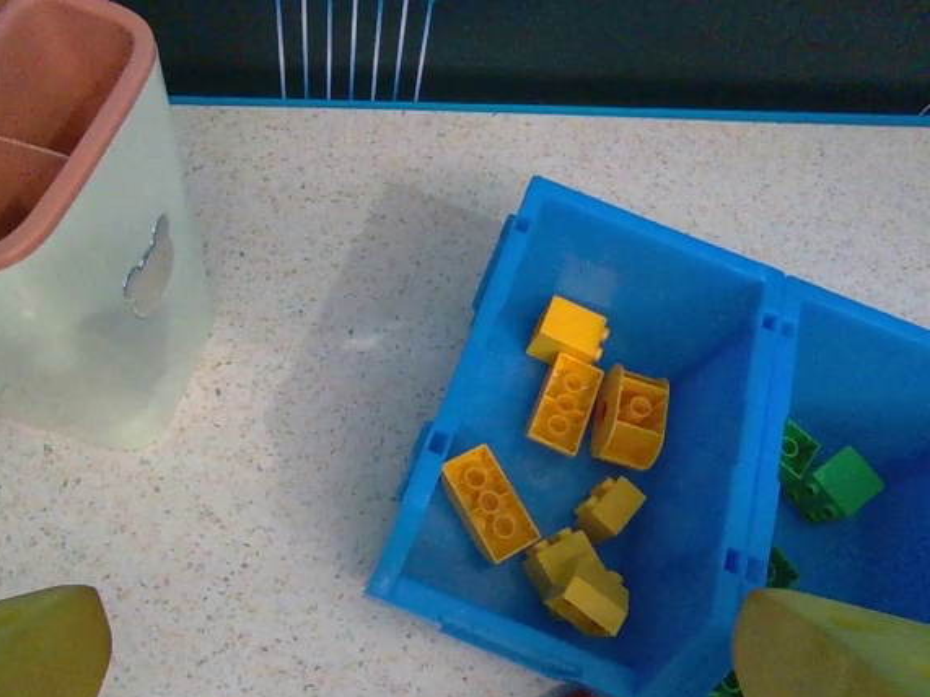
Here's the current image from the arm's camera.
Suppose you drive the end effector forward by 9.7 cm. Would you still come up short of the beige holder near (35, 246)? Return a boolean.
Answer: true
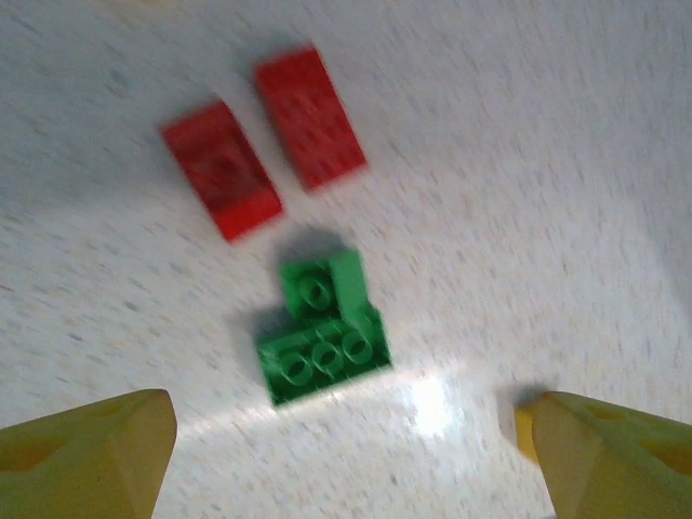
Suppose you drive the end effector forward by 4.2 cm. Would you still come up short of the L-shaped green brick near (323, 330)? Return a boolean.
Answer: true
